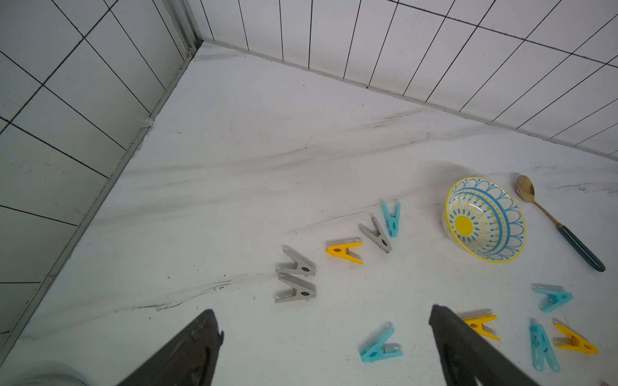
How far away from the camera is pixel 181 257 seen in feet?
0.99

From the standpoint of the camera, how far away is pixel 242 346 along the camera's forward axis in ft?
0.90

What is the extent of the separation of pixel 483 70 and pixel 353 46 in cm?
24.2

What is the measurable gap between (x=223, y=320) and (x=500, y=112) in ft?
2.05

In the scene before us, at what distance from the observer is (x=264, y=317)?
0.943 ft

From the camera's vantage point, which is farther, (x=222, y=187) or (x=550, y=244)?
(x=550, y=244)

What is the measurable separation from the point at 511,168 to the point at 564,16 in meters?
0.22

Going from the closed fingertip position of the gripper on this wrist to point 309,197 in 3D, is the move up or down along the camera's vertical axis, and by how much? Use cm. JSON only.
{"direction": "up", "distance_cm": 4.4}

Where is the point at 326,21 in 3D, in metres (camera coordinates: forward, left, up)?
(0.388, -0.014, 0.289)

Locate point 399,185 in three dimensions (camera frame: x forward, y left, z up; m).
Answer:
(0.380, -0.142, 0.013)

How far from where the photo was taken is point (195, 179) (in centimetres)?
34.3

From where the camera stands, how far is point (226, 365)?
26.5 cm

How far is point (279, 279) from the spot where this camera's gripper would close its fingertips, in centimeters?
21.9

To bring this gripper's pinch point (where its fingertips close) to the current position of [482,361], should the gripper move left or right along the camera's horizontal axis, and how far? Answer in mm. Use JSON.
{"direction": "right", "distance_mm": 49}

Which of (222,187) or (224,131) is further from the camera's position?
(224,131)

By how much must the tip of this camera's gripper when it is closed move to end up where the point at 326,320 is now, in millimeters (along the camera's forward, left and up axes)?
(199, -11, -111)

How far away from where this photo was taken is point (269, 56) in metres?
0.47

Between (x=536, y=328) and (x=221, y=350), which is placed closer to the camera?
(x=221, y=350)

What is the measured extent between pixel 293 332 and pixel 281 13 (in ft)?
1.61

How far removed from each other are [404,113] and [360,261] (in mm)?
293

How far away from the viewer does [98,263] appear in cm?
28.7

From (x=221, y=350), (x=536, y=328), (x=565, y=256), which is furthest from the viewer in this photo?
(x=565, y=256)

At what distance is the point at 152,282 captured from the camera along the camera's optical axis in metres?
0.29

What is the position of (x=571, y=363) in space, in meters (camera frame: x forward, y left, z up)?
(0.311, -0.365, -0.230)

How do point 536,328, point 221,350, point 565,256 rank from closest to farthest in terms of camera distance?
point 221,350, point 536,328, point 565,256

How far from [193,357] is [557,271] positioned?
0.53 metres

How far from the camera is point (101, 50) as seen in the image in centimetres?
31.7
